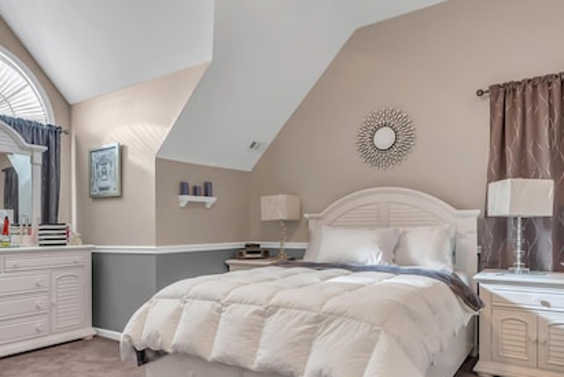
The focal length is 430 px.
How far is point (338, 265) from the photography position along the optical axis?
10.7 ft

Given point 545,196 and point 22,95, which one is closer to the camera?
point 545,196

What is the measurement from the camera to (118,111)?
14.0 feet

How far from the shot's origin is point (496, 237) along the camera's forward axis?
3381mm

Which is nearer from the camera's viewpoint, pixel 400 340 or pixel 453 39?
pixel 400 340

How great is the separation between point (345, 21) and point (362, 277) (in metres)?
2.53

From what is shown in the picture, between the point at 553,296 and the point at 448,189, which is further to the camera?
the point at 448,189

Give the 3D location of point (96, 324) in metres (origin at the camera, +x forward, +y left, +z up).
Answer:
(4.12, 1.83, -1.35)

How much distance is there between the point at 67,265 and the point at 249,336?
264cm

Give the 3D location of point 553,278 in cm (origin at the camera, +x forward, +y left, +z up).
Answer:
(276, -175, -59)

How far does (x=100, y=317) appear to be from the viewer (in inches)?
161

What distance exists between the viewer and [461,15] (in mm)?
3771

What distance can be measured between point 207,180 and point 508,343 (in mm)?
2994

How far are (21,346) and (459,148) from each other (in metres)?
4.01

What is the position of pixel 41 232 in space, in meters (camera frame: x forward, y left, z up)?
(3.82, 2.15, -0.40)

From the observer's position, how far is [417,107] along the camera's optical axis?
3.92 metres

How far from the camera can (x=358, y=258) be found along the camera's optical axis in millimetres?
3383

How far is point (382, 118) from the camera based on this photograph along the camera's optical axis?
409 cm

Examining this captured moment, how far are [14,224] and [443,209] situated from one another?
3.81 metres

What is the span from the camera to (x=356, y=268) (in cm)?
313

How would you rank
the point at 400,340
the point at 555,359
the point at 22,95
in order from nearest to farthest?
the point at 400,340 → the point at 555,359 → the point at 22,95

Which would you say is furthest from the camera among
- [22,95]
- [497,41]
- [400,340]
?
[22,95]

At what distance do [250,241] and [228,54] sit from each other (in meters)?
2.10
